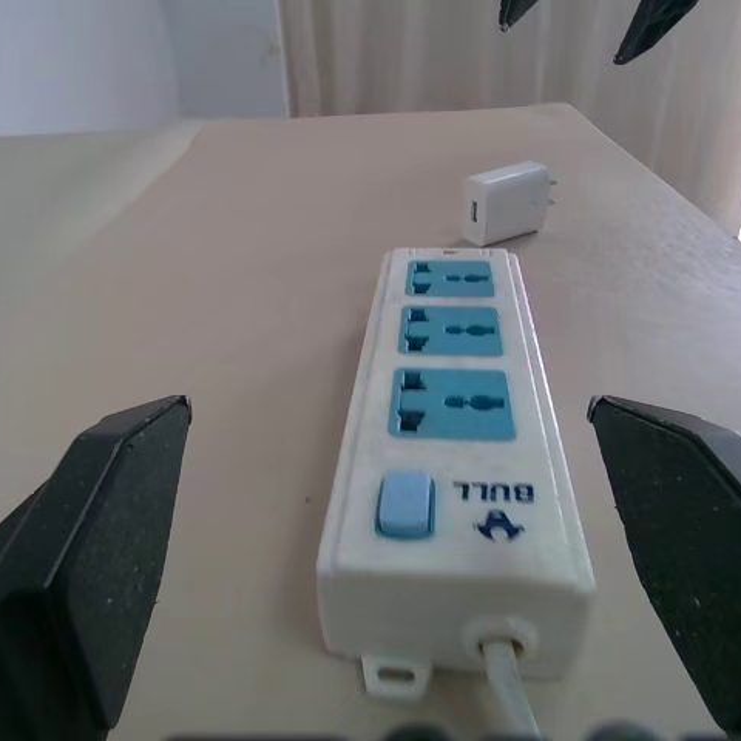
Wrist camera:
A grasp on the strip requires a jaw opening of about 54 mm.
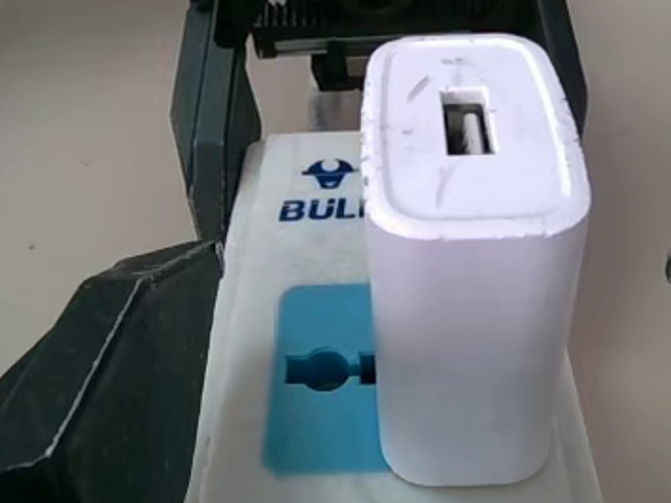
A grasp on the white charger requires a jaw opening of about 26 mm.
